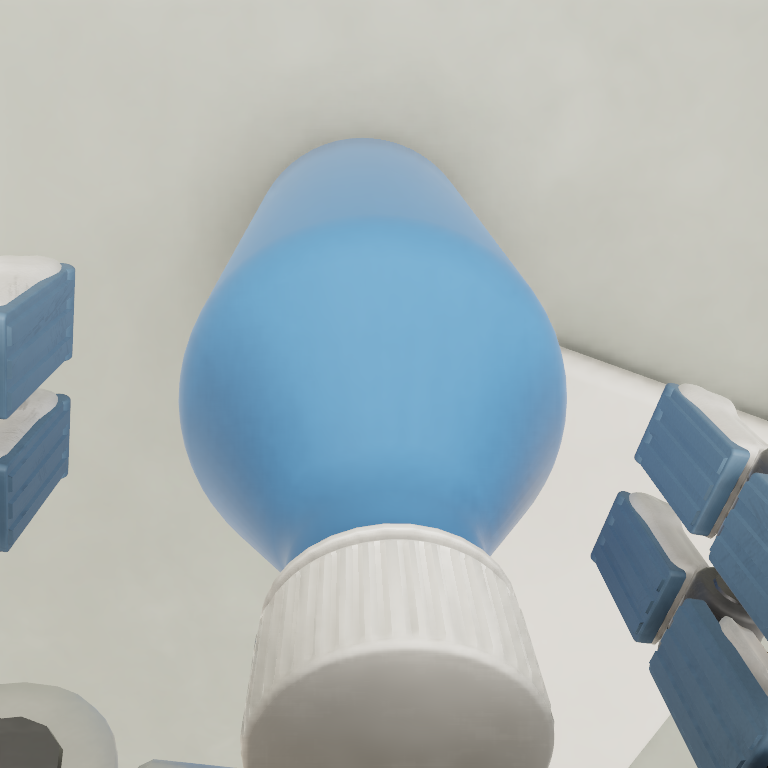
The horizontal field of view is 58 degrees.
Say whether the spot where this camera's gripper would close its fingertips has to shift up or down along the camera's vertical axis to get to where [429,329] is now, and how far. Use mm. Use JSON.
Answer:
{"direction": "up", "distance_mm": 20}

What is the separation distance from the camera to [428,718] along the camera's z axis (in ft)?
0.29

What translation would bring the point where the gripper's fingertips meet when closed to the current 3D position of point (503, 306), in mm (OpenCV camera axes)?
(31, -26, 4)

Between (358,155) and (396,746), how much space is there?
0.672 ft

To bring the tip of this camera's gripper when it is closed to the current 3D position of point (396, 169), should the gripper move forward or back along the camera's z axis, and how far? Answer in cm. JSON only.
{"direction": "forward", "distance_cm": 7.8}

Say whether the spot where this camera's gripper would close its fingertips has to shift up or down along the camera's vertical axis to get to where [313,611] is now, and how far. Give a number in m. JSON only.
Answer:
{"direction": "down", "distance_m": 0.021}

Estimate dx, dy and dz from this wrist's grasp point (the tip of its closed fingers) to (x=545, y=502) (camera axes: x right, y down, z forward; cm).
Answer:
(9.0, 5.4, 21.9)

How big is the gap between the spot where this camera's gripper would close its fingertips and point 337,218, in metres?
0.05

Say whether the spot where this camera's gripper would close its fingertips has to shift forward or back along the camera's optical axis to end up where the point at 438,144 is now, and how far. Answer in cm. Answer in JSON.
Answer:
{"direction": "forward", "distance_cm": 15.8}

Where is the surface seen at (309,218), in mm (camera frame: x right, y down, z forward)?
(-18, -40, 168)

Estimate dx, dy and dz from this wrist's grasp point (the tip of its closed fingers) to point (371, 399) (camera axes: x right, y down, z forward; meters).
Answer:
(0.002, -0.006, -0.019)

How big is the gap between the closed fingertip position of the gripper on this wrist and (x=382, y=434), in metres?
0.02

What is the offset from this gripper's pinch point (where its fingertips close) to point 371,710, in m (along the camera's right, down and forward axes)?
(0.003, 0.032, -0.061)

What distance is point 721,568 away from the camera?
12.0cm

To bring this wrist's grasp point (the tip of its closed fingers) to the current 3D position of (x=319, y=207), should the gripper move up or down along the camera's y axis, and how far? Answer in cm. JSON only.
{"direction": "up", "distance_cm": 5.4}

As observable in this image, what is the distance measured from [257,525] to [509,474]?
5.2cm

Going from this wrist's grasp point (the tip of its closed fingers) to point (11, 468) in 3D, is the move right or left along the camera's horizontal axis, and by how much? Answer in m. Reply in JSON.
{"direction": "left", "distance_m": 0.060}

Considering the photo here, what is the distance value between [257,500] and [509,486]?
5.0 centimetres

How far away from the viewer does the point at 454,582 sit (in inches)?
3.75

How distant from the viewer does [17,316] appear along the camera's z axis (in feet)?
0.36
